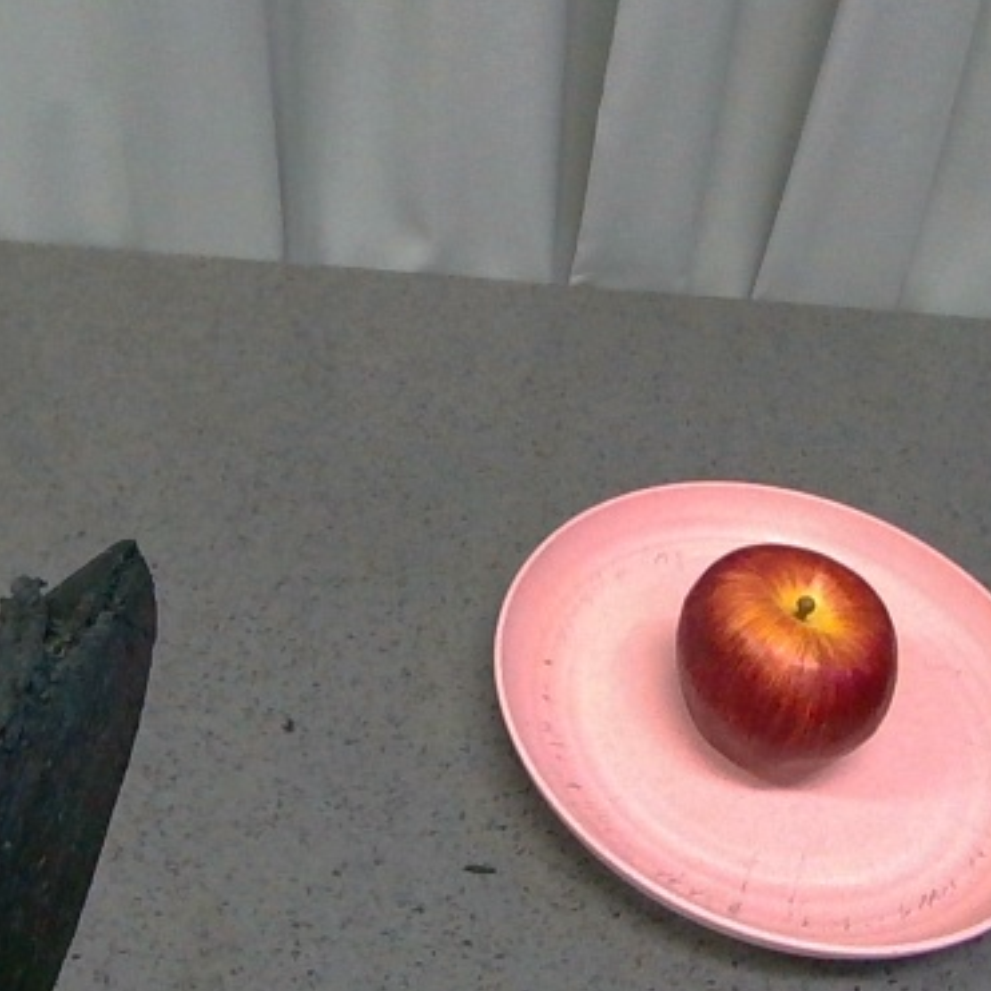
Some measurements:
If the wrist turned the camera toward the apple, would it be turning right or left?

Right

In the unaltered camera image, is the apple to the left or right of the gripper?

Right

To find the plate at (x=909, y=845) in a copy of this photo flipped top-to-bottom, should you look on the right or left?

Right

